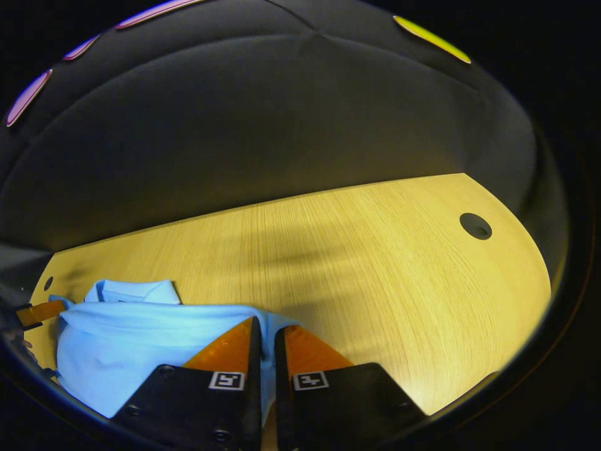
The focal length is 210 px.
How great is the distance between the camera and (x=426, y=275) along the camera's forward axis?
0.558ft

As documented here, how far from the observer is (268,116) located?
182 millimetres

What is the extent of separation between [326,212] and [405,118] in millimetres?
188

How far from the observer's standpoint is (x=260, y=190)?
26.9 centimetres

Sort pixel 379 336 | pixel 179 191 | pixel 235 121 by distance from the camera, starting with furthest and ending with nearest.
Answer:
pixel 179 191 → pixel 235 121 → pixel 379 336

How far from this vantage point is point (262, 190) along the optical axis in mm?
270

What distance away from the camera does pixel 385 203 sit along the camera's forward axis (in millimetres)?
259

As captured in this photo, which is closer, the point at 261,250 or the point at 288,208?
the point at 261,250

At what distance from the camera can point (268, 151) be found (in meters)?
0.220

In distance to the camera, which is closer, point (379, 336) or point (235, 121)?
point (379, 336)

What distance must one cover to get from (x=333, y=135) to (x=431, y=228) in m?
0.174

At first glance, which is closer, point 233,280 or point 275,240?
point 233,280

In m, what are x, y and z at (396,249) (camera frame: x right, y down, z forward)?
(0.106, 0.028, 0.201)

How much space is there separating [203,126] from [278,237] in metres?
0.168

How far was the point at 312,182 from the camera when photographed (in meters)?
0.277

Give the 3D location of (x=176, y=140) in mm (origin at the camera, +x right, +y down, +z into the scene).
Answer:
(-132, -110, 173)

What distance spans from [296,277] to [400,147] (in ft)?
0.808

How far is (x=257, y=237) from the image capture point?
0.786 feet

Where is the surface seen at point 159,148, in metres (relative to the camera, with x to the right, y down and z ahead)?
(-0.156, -0.104, 0.173)

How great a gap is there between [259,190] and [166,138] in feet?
0.483

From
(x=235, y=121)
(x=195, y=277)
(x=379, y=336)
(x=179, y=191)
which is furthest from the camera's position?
(x=179, y=191)

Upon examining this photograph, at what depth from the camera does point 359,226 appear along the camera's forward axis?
23.4 cm

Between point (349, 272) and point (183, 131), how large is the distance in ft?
0.792
